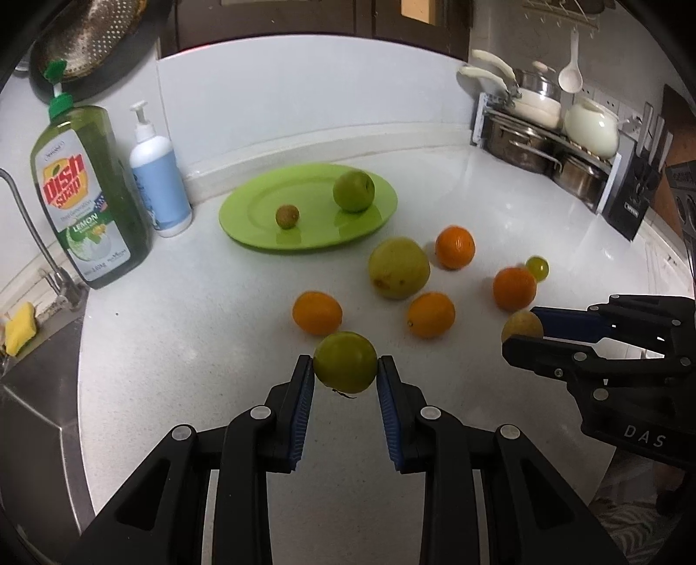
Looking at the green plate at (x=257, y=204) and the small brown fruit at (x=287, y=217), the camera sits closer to the small brown fruit.
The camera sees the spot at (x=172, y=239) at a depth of two hundred ninety-seven millimetres.
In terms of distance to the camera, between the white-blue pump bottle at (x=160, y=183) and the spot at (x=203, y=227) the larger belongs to the spot at (x=203, y=227).
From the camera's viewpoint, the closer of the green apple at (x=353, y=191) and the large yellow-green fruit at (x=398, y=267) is the large yellow-green fruit.
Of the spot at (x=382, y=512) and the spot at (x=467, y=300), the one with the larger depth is the spot at (x=467, y=300).
